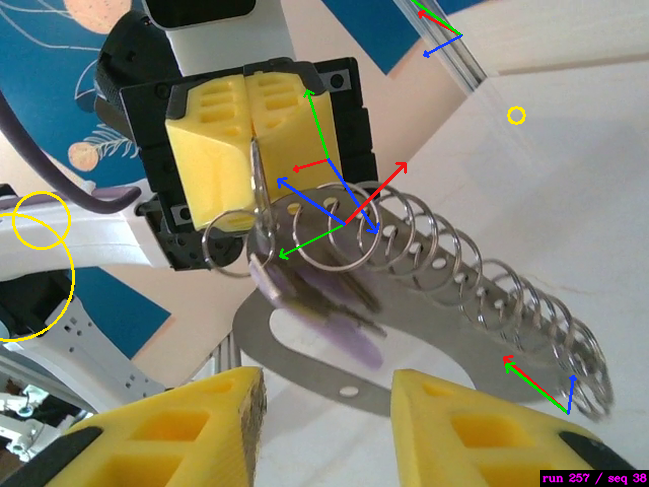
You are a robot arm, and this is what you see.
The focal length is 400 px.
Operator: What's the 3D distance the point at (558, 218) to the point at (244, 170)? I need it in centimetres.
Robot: Around 40.7 centimeters, point to point.
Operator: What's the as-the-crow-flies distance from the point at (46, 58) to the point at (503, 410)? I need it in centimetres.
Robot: Just about 81.9 centimeters.
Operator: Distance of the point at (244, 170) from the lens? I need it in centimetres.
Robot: It's 10.1 centimeters away.
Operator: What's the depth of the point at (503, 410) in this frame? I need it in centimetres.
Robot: Depth: 7.1 centimeters.
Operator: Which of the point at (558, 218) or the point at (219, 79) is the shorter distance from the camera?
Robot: The point at (219, 79) is in front.
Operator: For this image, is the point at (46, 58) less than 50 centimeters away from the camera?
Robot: no
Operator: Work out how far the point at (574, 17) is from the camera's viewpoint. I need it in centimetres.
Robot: Somewhere near 51.4 centimeters.
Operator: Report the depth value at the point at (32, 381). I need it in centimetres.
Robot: Somewhere near 67.6 centimeters.
